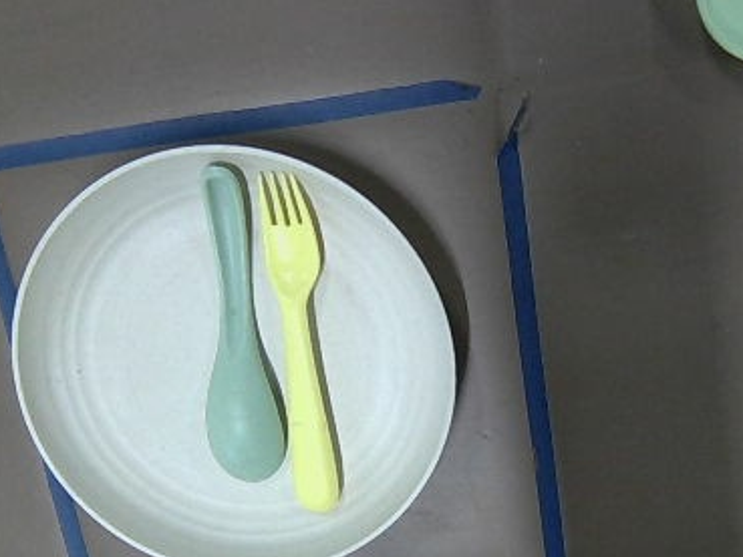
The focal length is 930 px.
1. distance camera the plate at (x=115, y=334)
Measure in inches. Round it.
Depth: 17in.
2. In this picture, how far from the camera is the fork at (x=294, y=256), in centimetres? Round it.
42cm from the camera.
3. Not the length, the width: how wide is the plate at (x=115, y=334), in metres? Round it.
It measures about 0.20m.
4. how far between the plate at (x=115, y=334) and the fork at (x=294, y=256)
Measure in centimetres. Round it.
Around 10cm.
